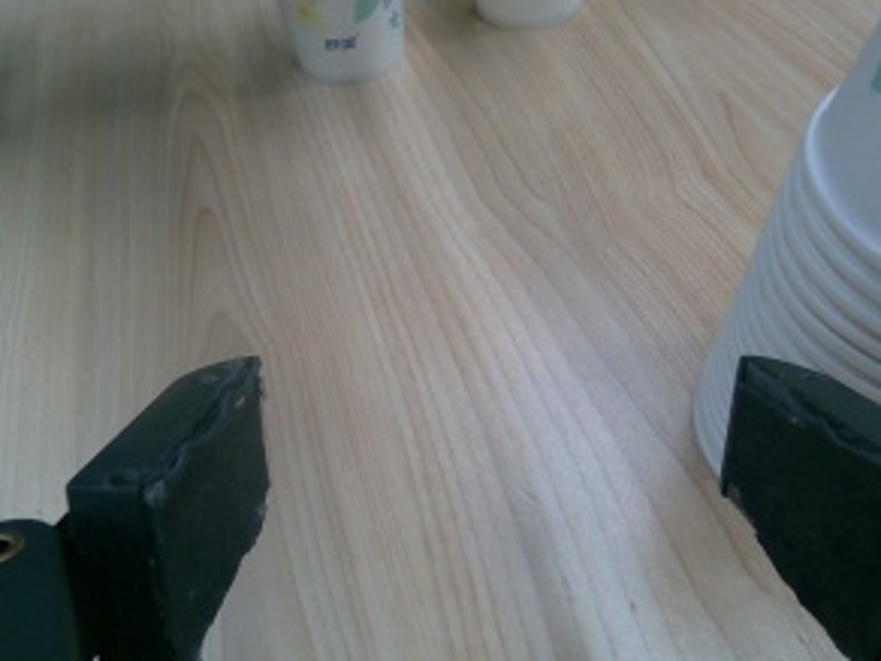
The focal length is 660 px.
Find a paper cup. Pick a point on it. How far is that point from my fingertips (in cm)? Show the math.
Where the fingertips would meet: at (494, 400), depth ≈ 11.2 cm
Paper cup: at (348, 31), depth ≈ 29.7 cm
Forward = object depth − fingertip depth = 29.7 − 11.2 = 18.5 cm
Right of the fingertips ≈ -5.1 cm
Down from the fingertips ≈ -15.6 cm
Distance = √(forward² + right² + down²) = √(18.5² + (-5.1)² + (-15.6)²) = 24.7 cm
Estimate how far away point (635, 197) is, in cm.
25.1
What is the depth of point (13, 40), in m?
0.370
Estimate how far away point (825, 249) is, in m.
0.116
